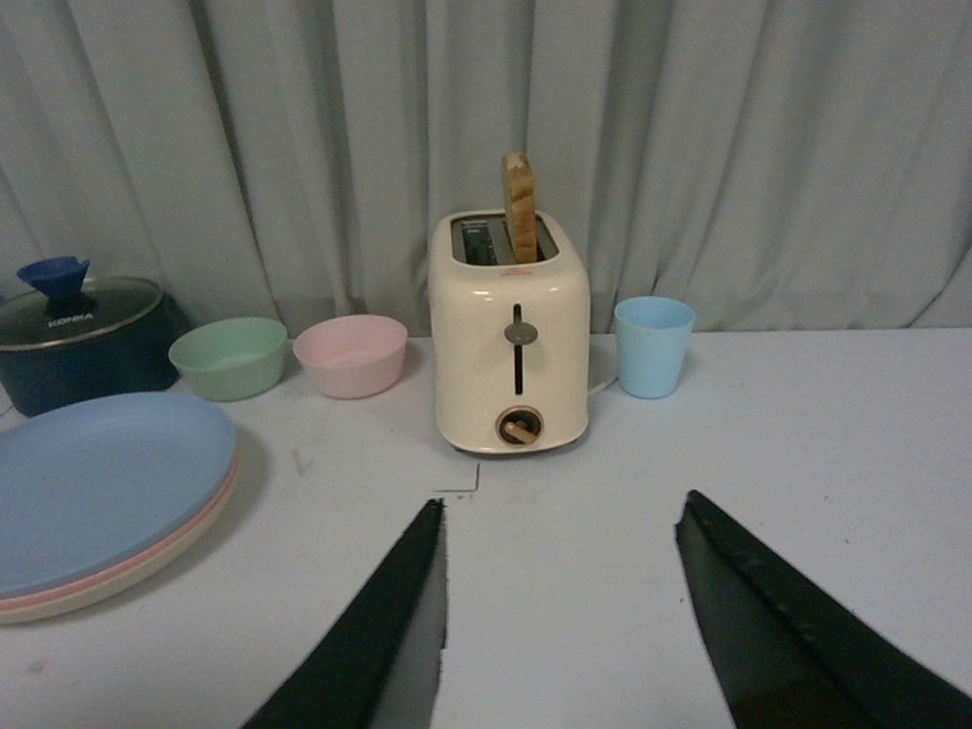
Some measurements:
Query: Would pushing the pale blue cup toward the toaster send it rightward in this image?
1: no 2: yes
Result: 1
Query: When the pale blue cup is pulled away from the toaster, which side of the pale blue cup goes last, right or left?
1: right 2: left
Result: 2
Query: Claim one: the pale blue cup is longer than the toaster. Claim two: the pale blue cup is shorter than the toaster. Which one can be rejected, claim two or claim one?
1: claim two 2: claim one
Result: 2
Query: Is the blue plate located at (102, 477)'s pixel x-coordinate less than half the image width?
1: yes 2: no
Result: 1
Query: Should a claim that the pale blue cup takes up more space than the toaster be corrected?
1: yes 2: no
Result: 1
